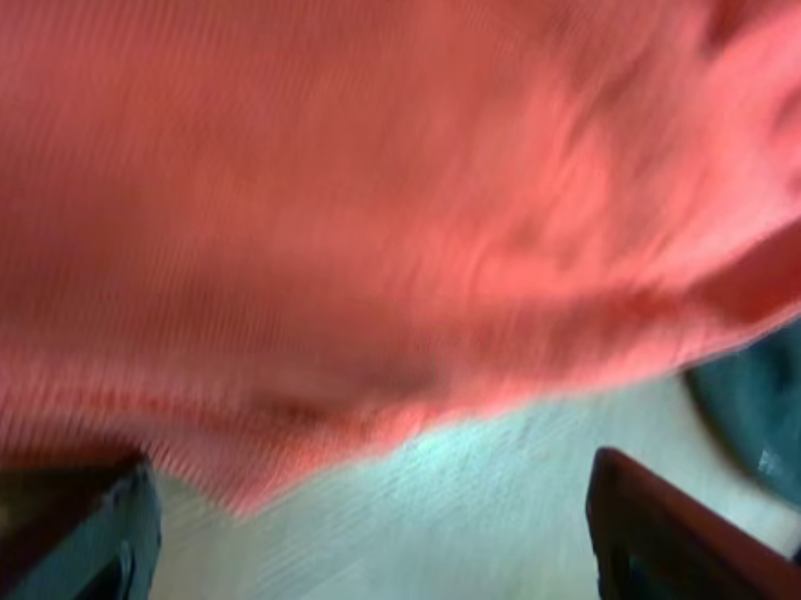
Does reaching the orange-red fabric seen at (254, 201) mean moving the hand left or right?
left

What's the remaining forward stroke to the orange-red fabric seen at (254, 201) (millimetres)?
11 millimetres

